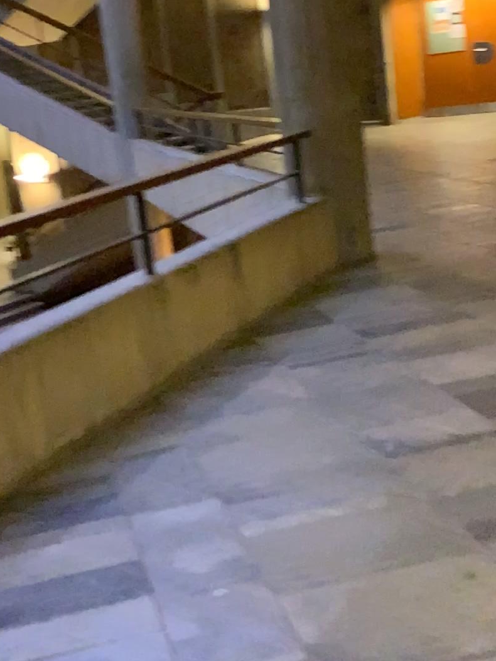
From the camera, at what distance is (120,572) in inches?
114

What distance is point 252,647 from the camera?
2469 millimetres

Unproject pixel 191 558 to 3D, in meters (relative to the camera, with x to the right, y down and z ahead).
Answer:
(-0.17, 0.65, 2.92)

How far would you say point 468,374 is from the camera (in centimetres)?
413

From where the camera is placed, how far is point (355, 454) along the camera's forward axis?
350 centimetres

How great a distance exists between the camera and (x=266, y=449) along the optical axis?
11.9ft

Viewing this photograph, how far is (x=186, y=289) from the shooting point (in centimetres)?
480

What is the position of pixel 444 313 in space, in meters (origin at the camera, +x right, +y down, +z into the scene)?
(0.96, -0.09, 4.92)

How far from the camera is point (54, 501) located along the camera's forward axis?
3.38m

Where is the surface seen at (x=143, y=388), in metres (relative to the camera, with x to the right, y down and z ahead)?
(-0.46, 0.25, 4.41)

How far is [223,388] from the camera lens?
14.1 ft

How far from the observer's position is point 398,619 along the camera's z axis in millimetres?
2516
